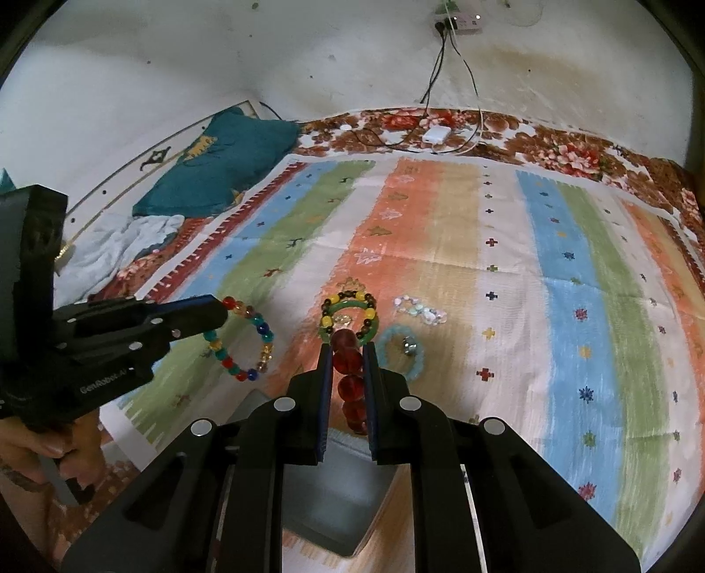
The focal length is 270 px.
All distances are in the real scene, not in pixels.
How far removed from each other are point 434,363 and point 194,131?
116.1cm

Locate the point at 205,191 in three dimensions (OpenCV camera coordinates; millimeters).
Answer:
(-418, -279, 660)

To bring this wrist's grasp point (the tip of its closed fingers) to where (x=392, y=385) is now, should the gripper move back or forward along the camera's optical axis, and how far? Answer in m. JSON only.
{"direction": "back", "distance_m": 0.038}

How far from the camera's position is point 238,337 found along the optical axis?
347 mm

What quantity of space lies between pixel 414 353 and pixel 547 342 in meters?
0.169

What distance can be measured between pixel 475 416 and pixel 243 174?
0.811m

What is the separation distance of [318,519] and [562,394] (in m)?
0.274

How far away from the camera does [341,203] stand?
56.3cm

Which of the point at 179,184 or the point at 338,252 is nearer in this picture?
the point at 338,252

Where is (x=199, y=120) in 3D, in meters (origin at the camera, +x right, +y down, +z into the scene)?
(-0.631, -0.700, 0.835)

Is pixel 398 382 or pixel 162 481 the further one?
pixel 398 382

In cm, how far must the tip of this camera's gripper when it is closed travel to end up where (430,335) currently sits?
20.1

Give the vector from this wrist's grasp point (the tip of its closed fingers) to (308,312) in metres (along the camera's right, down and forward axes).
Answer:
(-0.059, -0.004, 0.235)

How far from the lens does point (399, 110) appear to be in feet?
2.896

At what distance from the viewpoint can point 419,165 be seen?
637mm

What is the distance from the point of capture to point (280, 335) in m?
0.343

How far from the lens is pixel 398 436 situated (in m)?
0.069

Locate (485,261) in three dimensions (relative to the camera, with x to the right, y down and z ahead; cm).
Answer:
(20.2, -4.1, 37.3)

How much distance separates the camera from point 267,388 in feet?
0.950

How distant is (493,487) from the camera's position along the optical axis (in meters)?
0.046

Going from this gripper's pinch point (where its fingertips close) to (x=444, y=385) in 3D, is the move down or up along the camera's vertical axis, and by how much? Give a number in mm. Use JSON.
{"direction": "down", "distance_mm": 64}

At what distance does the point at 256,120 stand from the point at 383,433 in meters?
1.188

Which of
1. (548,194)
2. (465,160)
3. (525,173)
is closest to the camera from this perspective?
(548,194)

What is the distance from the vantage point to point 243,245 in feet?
1.707

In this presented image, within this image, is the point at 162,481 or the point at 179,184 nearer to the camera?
the point at 162,481

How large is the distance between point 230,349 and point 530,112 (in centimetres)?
114.5

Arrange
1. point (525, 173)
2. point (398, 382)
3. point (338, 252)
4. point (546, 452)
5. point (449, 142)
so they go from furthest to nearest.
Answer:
point (449, 142), point (525, 173), point (338, 252), point (546, 452), point (398, 382)
